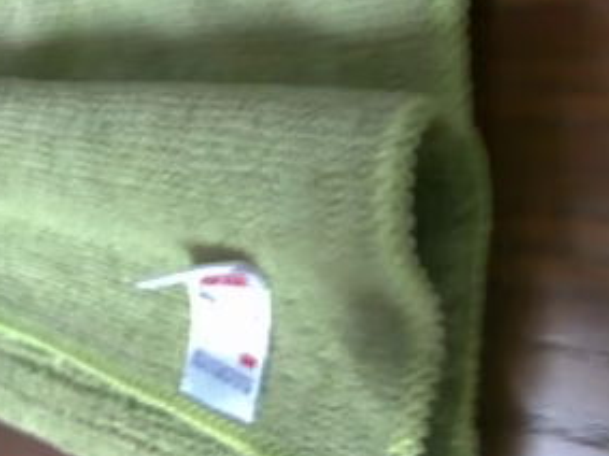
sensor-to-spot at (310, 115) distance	11 centimetres
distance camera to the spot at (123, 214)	14 centimetres
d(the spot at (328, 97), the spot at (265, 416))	6 centimetres
